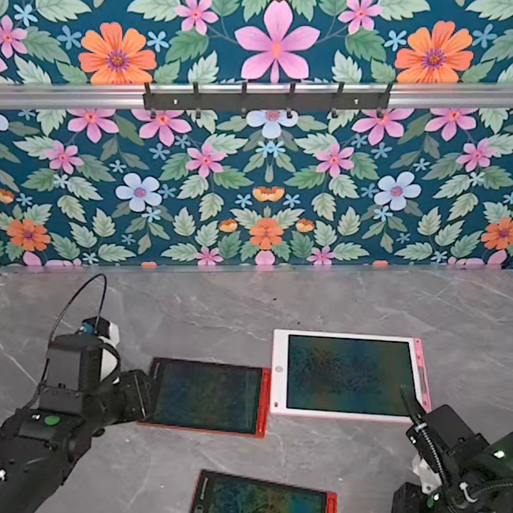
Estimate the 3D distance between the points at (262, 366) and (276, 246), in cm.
29.0
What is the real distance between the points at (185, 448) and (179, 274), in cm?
41.4
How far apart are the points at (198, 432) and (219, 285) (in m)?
0.35
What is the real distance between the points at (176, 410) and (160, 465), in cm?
10.2
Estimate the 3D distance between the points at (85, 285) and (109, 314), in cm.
50.9
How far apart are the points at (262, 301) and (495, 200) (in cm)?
49.9
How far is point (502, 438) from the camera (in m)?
0.62
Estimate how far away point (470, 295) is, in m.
1.20
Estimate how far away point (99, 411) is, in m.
0.71
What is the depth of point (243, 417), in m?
1.00
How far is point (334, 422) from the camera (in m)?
1.00
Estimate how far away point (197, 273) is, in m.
1.24
